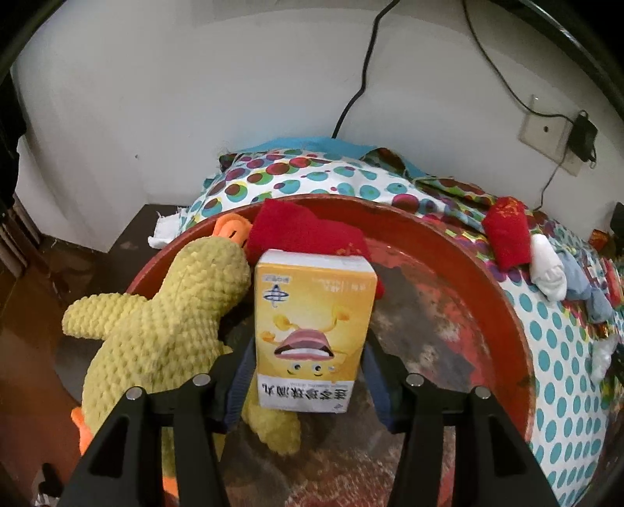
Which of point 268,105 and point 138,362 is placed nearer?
point 138,362

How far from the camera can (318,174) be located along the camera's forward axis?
25.3cm

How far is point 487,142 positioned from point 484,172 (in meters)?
0.05

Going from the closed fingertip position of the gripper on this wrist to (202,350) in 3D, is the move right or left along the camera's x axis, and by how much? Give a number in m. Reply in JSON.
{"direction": "left", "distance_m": 0.058}

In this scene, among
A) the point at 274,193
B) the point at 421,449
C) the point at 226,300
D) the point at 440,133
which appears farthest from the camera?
the point at 440,133

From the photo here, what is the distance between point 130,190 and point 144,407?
668 millimetres

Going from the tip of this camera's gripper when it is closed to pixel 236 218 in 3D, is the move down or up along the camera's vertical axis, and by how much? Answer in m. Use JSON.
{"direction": "up", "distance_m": 0.078}

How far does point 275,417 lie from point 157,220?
1.699 feet

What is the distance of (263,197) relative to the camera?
9.51 inches

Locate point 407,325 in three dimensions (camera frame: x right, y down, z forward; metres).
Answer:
(0.080, 0.046, 0.178)

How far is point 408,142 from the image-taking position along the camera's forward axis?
0.29 meters

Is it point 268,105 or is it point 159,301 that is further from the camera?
point 268,105

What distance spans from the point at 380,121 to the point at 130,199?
0.66 metres

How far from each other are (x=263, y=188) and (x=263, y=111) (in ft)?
0.54

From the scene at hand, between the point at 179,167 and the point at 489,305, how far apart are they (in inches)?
21.82

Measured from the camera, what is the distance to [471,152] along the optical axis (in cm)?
26.9

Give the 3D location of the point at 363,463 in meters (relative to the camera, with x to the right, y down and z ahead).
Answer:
(0.037, 0.128, 0.117)

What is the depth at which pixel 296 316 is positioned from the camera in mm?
101

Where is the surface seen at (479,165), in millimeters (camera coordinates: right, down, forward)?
(271, -162, 280)

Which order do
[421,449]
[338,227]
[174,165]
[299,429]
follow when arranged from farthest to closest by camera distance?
1. [174,165]
2. [338,227]
3. [299,429]
4. [421,449]

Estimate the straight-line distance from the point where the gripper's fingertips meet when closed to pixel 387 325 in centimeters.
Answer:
8.0

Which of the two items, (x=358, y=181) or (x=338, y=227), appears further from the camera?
(x=358, y=181)

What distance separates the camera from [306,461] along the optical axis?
0.12 meters

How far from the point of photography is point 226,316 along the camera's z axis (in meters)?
0.18

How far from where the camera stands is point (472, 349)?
6.34 inches

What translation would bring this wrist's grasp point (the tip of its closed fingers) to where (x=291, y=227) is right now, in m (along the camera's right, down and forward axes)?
(-0.011, -0.062, 0.026)

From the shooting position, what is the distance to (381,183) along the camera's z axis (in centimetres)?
26.5
